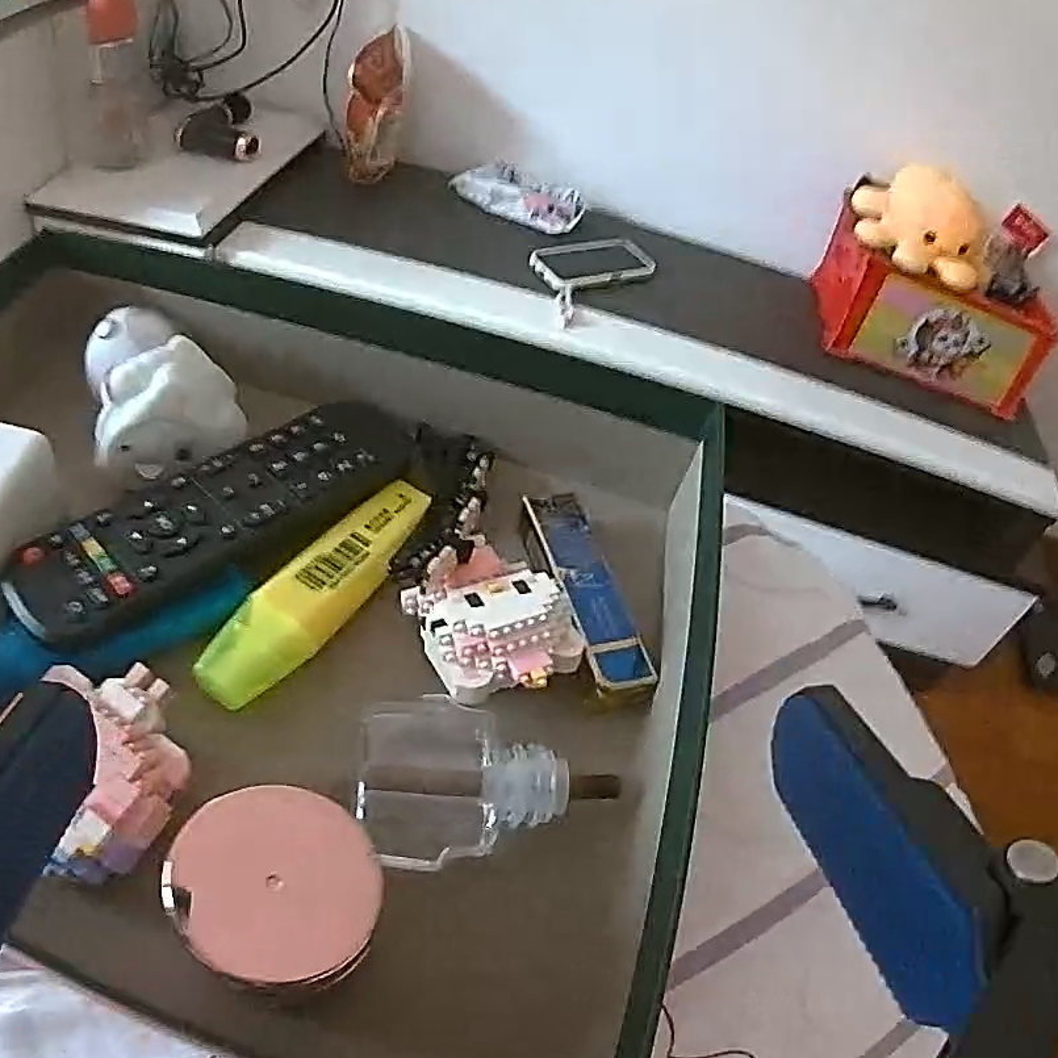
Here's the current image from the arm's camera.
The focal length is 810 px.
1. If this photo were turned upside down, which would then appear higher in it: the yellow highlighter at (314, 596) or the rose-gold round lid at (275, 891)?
The rose-gold round lid.
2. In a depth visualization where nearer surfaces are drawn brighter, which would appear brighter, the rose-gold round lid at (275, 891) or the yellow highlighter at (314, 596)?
The rose-gold round lid.
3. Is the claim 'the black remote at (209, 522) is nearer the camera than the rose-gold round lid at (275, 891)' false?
Yes.
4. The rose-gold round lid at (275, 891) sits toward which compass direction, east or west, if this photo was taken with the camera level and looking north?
West.
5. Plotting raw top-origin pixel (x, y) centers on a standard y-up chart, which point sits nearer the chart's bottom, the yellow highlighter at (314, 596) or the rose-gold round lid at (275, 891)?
The yellow highlighter.
